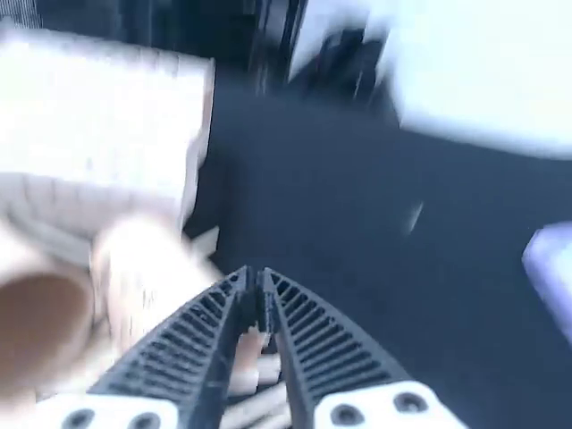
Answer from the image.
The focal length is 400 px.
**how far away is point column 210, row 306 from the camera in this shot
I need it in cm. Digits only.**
11.0

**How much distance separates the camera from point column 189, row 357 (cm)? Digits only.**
8.9

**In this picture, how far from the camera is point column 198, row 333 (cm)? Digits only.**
9.6

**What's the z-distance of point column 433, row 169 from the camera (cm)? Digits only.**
41.9

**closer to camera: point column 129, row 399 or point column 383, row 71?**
point column 129, row 399

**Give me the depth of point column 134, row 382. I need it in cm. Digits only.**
8.2

